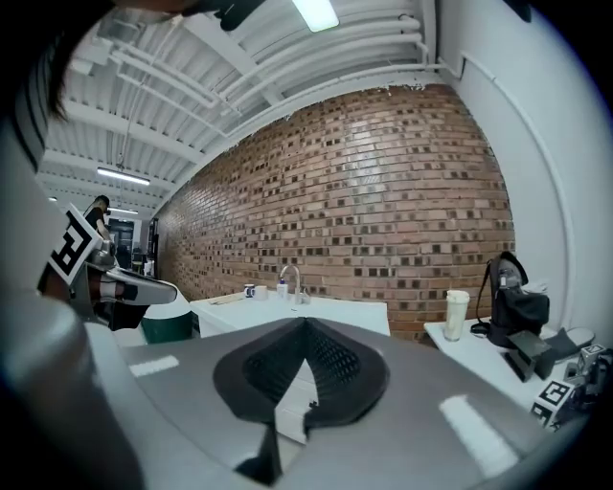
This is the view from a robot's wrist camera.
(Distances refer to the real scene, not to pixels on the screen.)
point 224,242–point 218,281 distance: 0.41 m
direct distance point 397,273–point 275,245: 0.79 m
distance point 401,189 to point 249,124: 1.61 m
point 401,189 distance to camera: 0.68 m
